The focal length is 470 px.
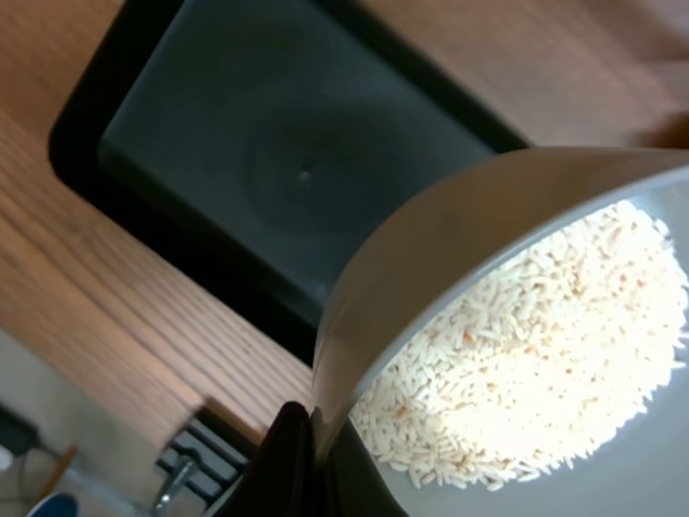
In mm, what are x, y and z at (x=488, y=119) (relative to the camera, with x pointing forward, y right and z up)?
(296, 89, 86)

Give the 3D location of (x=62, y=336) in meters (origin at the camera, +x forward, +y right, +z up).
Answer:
(0.342, -0.216, -0.060)

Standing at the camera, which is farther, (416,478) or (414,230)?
(416,478)

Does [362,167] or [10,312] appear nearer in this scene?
[362,167]

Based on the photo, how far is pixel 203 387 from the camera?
1.146 feet

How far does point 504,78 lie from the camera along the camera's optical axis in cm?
29.3

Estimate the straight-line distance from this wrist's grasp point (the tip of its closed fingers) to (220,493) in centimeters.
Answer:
29.7

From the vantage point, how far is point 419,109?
296 mm

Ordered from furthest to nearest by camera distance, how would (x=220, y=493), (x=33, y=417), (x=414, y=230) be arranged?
(x=33, y=417)
(x=220, y=493)
(x=414, y=230)

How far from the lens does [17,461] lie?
1295mm

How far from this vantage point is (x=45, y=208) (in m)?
0.318

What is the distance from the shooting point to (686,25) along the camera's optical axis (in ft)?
0.922

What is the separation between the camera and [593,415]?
5.35 inches

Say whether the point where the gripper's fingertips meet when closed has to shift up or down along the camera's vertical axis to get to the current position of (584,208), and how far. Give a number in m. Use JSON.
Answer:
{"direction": "up", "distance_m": 0.041}

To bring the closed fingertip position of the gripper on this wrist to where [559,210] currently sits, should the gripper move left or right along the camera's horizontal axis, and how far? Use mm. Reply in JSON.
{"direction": "right", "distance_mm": 37}

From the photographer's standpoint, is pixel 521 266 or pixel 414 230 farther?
pixel 521 266

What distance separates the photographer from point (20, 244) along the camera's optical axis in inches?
12.80

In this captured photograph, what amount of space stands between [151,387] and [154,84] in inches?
8.72

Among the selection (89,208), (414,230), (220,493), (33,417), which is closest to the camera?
(414,230)

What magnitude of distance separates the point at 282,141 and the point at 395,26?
9.9cm

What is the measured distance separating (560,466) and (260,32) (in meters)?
0.276

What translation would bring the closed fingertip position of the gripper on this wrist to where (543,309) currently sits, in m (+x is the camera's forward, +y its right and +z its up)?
(0.028, 0.058, 0.021)

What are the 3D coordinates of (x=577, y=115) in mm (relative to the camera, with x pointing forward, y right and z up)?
(298, 144, 89)

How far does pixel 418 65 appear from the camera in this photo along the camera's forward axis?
11.47 inches

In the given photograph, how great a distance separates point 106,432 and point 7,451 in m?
0.294

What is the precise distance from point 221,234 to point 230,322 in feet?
0.215

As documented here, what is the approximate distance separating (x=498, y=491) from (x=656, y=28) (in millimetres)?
288
